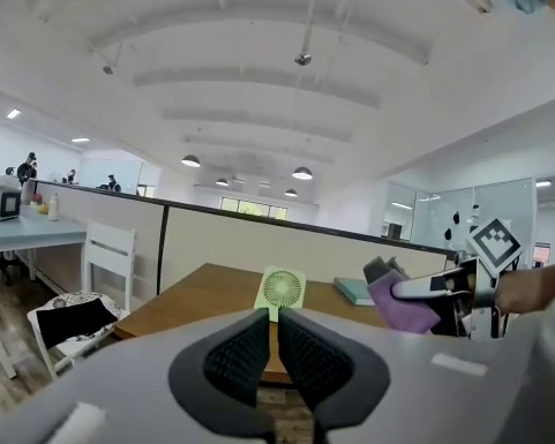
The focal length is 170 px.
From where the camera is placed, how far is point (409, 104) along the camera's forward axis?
208.1cm

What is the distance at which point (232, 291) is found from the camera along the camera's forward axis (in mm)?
593

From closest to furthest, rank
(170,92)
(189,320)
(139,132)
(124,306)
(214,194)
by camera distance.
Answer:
(189,320)
(124,306)
(170,92)
(139,132)
(214,194)

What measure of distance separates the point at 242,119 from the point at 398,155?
3546 millimetres

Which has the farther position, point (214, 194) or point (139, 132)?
point (214, 194)

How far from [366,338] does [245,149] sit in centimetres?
560.2

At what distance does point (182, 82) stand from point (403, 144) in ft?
14.221

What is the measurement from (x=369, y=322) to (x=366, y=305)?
151mm

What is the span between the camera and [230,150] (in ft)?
16.668

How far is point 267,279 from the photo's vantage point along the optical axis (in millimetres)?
513

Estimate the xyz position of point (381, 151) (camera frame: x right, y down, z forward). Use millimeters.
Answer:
(2004, -1369, 2937)

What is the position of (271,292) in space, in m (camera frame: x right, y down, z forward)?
(-0.017, 0.207, 0.488)

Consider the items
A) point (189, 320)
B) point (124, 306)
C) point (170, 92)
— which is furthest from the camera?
point (170, 92)

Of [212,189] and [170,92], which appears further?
[212,189]

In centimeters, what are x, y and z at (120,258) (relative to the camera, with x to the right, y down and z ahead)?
(-76.0, 17.8, 66.5)

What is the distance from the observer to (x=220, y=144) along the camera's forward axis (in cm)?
489.0

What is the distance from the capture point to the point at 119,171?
4.266 metres

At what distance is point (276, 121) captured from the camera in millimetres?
3915

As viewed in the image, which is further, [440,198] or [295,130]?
[295,130]

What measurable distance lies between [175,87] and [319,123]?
3349 mm

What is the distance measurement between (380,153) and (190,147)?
5232 mm

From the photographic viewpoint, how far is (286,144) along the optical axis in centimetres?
466.8

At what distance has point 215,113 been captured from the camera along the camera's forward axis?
147.71 inches
